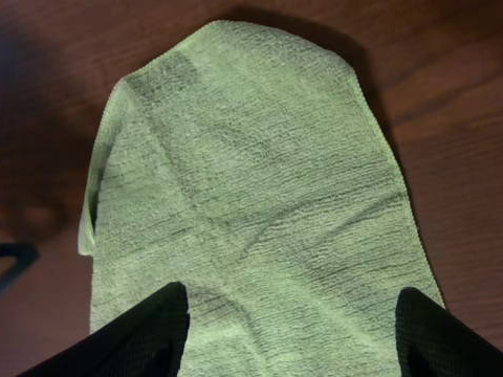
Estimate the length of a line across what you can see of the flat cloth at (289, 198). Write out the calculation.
True span ≈ 23.7 cm
Opposite edges: (85, 198), (409, 198)
Apparent span = 409 - 85 = 324 px
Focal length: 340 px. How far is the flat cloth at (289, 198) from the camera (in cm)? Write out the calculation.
Distance = focal length × true span / apparent span = 340 × 23.7 / 324 = 24.9 cm
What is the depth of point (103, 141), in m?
0.25
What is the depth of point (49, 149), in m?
0.28
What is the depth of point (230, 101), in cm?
23.7
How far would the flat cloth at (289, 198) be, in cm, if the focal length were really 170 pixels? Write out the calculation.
Distance = focal length × true span / apparent span = 170 × 23.7 / 324 = 12.4 cm
